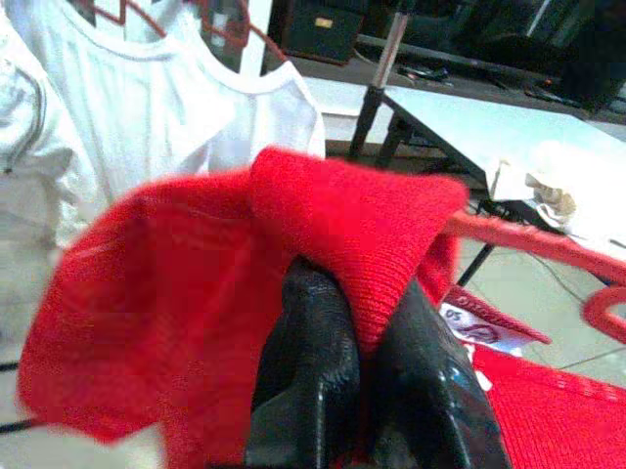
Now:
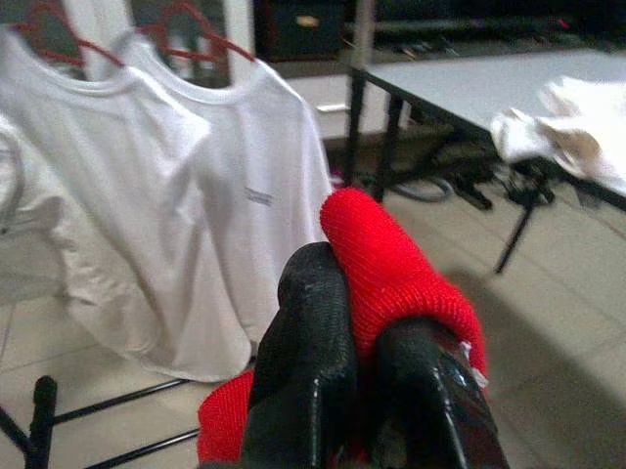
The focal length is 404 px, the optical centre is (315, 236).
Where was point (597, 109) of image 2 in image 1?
[577, 174]
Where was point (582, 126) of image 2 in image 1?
[564, 188]
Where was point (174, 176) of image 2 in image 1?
[189, 152]
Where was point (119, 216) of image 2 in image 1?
[120, 177]
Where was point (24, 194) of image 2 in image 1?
[39, 140]
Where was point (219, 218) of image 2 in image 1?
hidden
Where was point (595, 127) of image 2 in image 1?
[574, 190]
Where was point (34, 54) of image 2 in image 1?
[69, 0]
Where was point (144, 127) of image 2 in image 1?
[169, 98]
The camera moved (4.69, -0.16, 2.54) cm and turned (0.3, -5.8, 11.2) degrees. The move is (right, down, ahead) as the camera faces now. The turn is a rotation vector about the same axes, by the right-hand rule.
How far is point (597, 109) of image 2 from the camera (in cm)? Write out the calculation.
Match in image 1: (577, 174)
Lens distortion: small
Without the rotation = (577, 174) rotated by (-0.3, 5.8, -11.2) degrees = (620, 114)
Parallax in x = 620 - 597 = 23 px
Pixels from centre = 620 - 315 = 305 px
Depth = (focal length * move right - pixels from centre * move ahead) / parallax = (404 * 4.69 - 305 * 2.54) / 23 = (1894.76 - 774.7) / 23 = 1120.06 / 23 = 48.7 cm
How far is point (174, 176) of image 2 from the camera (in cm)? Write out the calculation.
Match in image 1: (189, 152)
Lens distortion: small
Without the rotation = (189, 152) rotated by (-0.3, 5.8, -11.2) degrees = (219, 178)
Parallax in x = 219 - 174 = 45 px
Pixels from centre = 219 - 315 = -96 px
Depth = (focal length * move right - pixels from centre * move ahead) / parallax = (404 * 4.69 - (-96) * 2.54) / 45 = (1894.76 - (-243.84)) / 45 = 2138.6 / 45 = 47.5 cm
